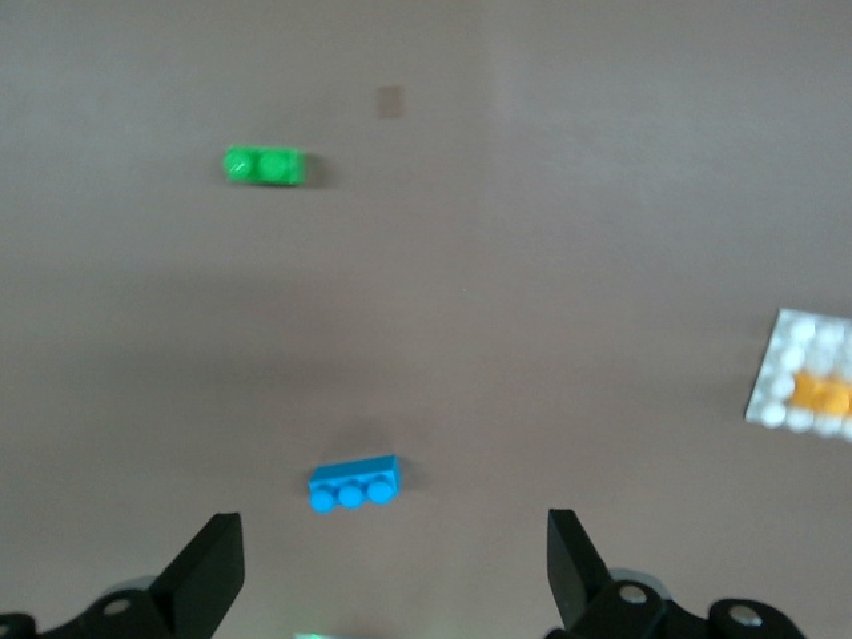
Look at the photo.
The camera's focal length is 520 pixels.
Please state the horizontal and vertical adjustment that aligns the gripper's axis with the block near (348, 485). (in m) 0.078 m to the left, 0.143 m down
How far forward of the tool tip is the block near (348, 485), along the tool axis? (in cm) 37.8 cm
